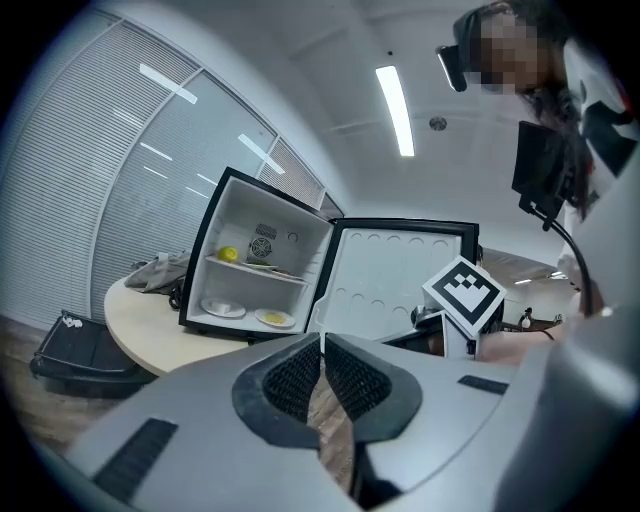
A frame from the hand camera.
Q1. More than 0.1 m between the camera and the surface at (198, 277)? Write 1 for yes and 0 for no.
A1. 1

Q2. Compare the depth of the surface at (446, 230) and the surface at (299, 211); which is closer to the camera? Reply in plain English.
A2. Depth-wise, of the surface at (446, 230) and the surface at (299, 211), the nearer is the surface at (446, 230).

Q3. How far would I have to move to get from the surface at (446, 230) to the surface at (299, 211) in a straight line (metres)? Roughly is fine. Reply in plain English.
A3. A straight line from the surface at (446, 230) to the surface at (299, 211) would be 0.43 m long.

Q4. Give me the direct distance from the surface at (330, 138) to the surface at (373, 348). Give it in metres. Roughly is fine. Reply in plain English.
A4. Between the surface at (330, 138) and the surface at (373, 348), the distance is 2.94 m.

Q5. Estimate the camera's range to the surface at (279, 379). Give it in metres. Roughly is fine. Reply in plain English.
A5. Measured from the camera, the surface at (279, 379) is 0.06 m away.

Q6. Estimate depth: the surface at (373, 348). Give it in metres. Roughly is fine. Reply in plain English.
A6. From the viewpoint of this photo, the surface at (373, 348) is 0.08 m away.

Q7. So which is further, the surface at (330, 138) or the surface at (269, 352)? Reply in plain English.
A7. For the surface at (330, 138) versus the surface at (269, 352), the deeper object is the surface at (330, 138).

